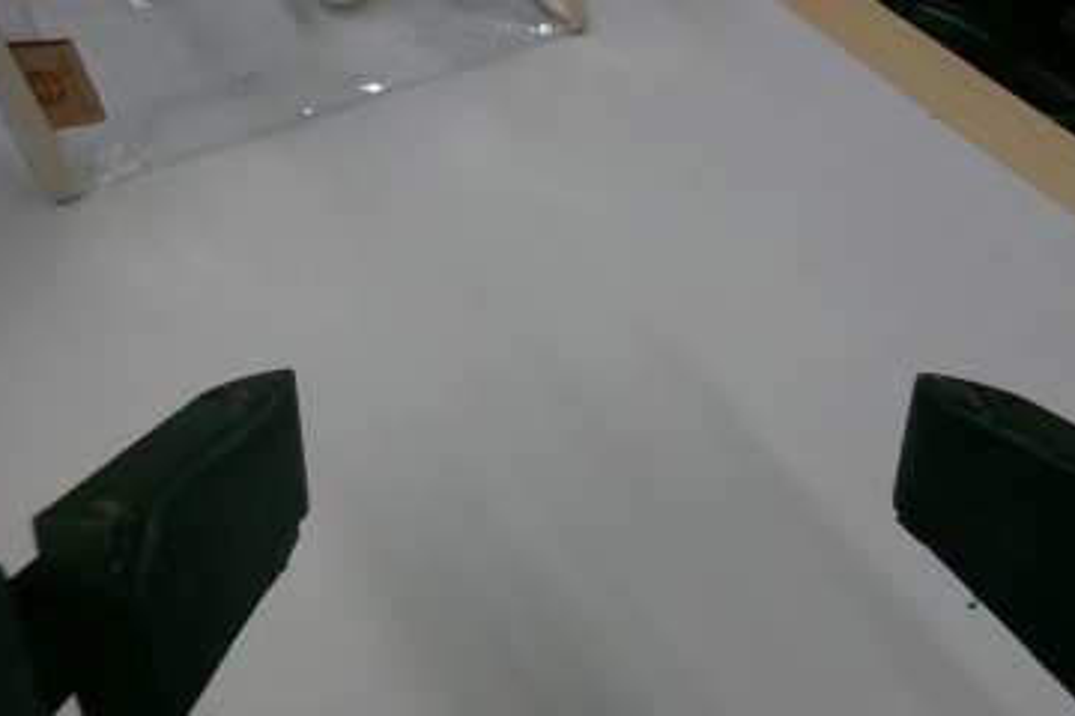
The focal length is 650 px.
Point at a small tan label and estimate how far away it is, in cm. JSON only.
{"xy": [46, 58], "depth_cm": 20.8}
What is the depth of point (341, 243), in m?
0.246
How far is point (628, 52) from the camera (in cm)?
32.8
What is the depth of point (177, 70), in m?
0.288
